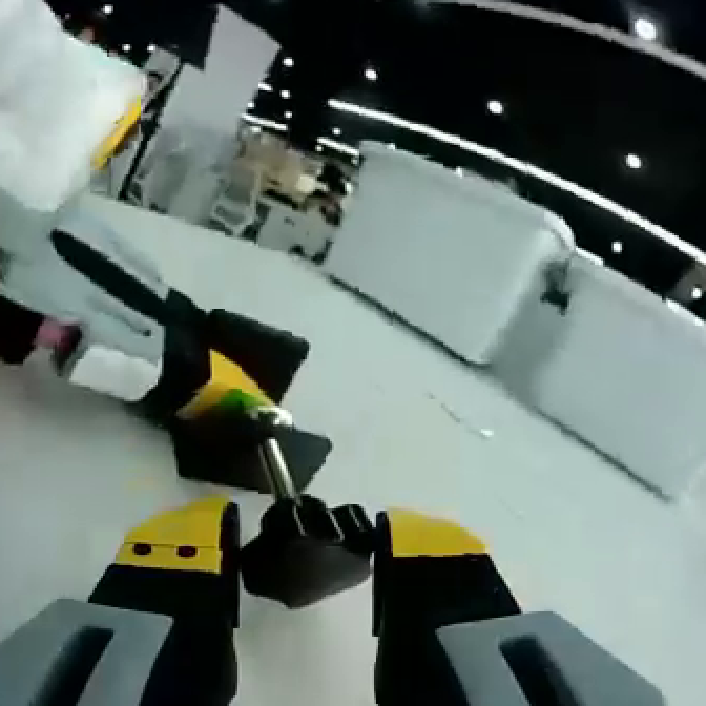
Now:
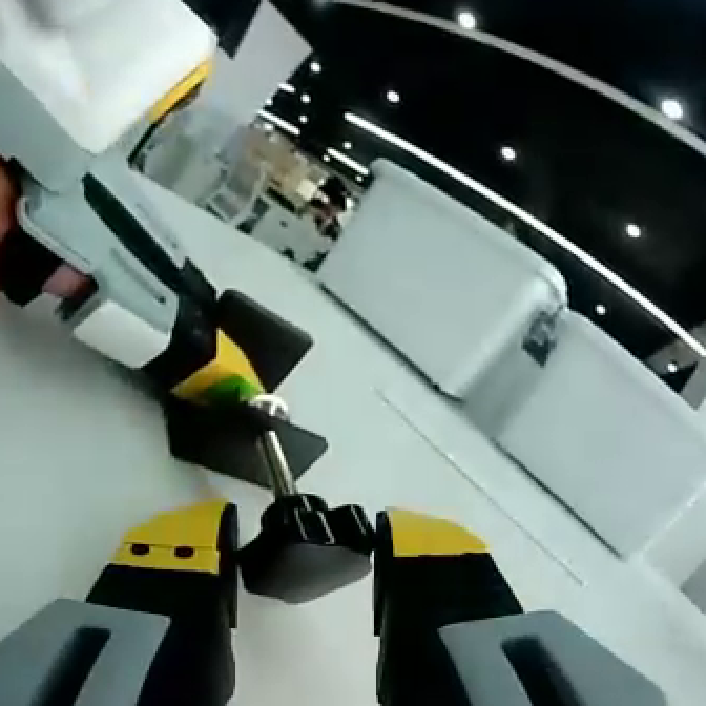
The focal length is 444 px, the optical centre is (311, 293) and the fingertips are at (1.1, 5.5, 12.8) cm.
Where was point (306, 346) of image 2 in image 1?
[304, 350]
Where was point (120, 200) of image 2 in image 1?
[94, 247]
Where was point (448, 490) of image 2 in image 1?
[478, 462]
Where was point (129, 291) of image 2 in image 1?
[113, 331]
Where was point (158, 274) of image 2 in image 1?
[141, 309]
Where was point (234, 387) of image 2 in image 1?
[236, 401]
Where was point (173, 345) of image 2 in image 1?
[166, 374]
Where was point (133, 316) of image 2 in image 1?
[122, 354]
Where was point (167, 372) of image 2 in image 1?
[169, 399]
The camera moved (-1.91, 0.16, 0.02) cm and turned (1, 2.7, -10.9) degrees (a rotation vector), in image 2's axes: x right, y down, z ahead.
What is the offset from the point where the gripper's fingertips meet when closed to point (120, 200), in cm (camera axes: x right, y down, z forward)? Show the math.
In image 1: (94, 247)
Lens distortion: too large to triangulate
Depth ≈ 16.1 cm
Right of the camera ≈ -7.5 cm
Down from the camera ≈ -3.7 cm
Offset = (right, down, depth) - fingertips = (-7.5, -3.7, 16.1) - (1.1, 5.5, 12.8) = (-8.6, -9.2, 3.3) cm
Is that point where the fingertips would close? no
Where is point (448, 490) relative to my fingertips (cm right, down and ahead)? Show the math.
In image 1: (478, 462)
Lens distortion: large, but it has little effect on this depth
Without the rotation = (478, 462) rotated by (-1, -2.7, 10.9) degrees = (421, 495)
Shift in x = 421 - 448 = -27 px
Pixels from centre = 421 - 311 = 110 px
Depth = (focal length × move right - pixels from centre × move ahead) / shift = (444 × (-1.91) - 110 × 0.02) / (-27) = (-848.04 - 2.2) / (-27) = -850.24 / (-27) = 31.5 cm
Right of the camera ≈ 10.9 cm
Down from the camera ≈ 15.7 cm
Offset = (right, down, depth) - fingertips = (10.9, 15.7, 31.5) - (1.1, 5.5, 12.8) = (9.8, 10.2, 18.7) cm
Is that point where the fingertips would close? no
